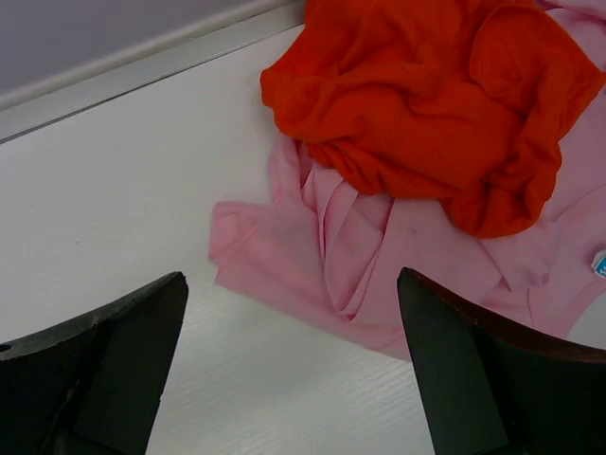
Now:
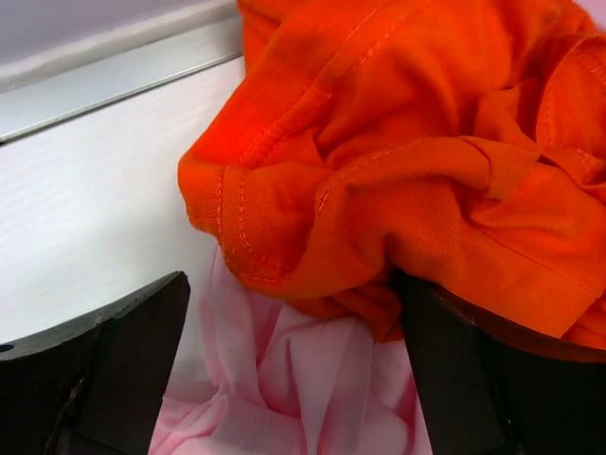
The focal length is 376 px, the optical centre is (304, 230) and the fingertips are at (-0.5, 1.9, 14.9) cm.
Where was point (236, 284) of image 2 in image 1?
[294, 146]
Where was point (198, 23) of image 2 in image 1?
[279, 4]
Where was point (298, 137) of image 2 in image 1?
[330, 66]
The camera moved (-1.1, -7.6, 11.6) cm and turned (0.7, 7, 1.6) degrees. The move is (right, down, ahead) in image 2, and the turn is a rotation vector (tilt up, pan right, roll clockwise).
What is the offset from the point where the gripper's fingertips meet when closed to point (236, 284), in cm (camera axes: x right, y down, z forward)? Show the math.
Match in image 1: (294, 146)
Lens distortion: small
Corrected for the turn = (294, 146) rotated by (-0.7, -7, -1.6) degrees = (245, 151)
Disparity in y = 151 - 284 = -133 px
Pixels from centre = 151 - 230 = -79 px
Depth = (focal length * move down - pixels from centre * move ahead) / disparity = (376 * (-7.6) - (-79) * 11.6) / (-133) = (-2857.6 - (-916.4)) / (-133) = -1941.2 / (-133) = 14.6 cm
Right of the camera = (x - centre x) * depth / focal length = (236 - 304) * 14.6 / 376 = -2.6 cm
Down from the camera = (y - centre y) * depth / focal length = (284 - 230) * 14.6 / 376 = 2.1 cm
From the fingertips = (right, down, depth) - fingertips = (-2.6, 2.1, 14.6) - (-0.5, 1.9, 14.9) = (-2.1, 0.2, -0.3) cm
Would the fingertips close on that exact spot? maybe
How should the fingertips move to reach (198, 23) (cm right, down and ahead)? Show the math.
Match in image 1: (279, 4)
Lens distortion: small
Corrected for the turn = (279, 4) rotated by (-0.7, -7, -1.6) degrees = (226, 8)
Disparity in x = 226 - 198 = 28 px
Pixels from centre = 226 - 304 = -78 px
Depth = (focal length * move right - pixels from centre * move ahead) / disparity = (376 * (-1.1) - (-78) * 11.6) / 28 = (-413.6 - (-904.8)) / 28 = 491.2 / 28 = 17.5 cm
Right of the camera ~ -5.0 cm
Down from the camera ~ -9.8 cm
From the fingertips = (right, down, depth) - fingertips = (-5.0, -9.8, 17.5) - (-0.5, 1.9, 14.9) = (-4.5, -11.7, 2.6) cm
Would the fingertips close on that exact spot? no
